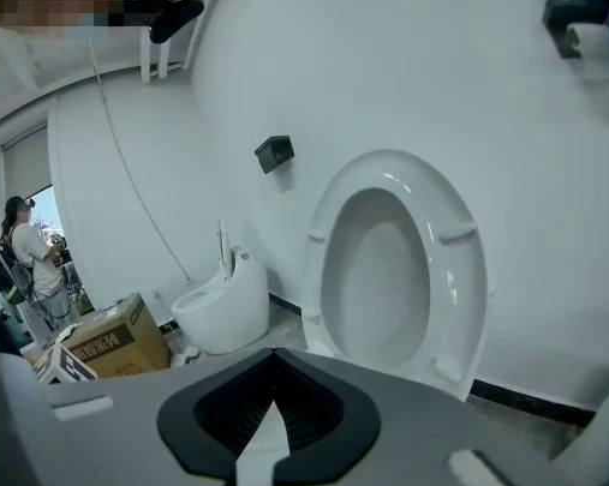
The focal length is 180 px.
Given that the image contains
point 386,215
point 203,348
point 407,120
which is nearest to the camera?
point 386,215

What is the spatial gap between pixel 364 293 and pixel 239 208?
1.291 meters

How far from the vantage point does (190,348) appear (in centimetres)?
99.4

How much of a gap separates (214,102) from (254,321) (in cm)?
167.1

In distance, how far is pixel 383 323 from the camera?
13.16 inches

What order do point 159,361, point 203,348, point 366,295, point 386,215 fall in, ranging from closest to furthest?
point 386,215
point 366,295
point 159,361
point 203,348

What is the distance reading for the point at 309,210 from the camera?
87.5 cm

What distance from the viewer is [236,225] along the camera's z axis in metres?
1.576

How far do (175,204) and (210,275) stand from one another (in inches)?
29.46

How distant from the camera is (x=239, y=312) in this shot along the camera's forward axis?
97.5 cm

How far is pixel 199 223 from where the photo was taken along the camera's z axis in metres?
1.519

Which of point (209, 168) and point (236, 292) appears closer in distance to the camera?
point (236, 292)

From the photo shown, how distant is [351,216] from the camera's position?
0.350 metres

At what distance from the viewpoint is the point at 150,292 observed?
49.62 inches

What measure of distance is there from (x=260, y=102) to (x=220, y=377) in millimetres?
1136

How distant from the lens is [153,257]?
1.280 meters

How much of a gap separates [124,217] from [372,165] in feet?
6.094

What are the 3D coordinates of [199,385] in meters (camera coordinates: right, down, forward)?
(-0.042, 0.060, 0.055)

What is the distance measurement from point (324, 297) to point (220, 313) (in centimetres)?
79.7

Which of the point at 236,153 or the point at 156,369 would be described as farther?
the point at 236,153

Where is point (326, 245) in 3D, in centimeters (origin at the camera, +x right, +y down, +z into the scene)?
(4.4, 0.5, 37.2)

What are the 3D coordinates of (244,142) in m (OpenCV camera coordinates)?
(-0.366, -0.656, 1.057)
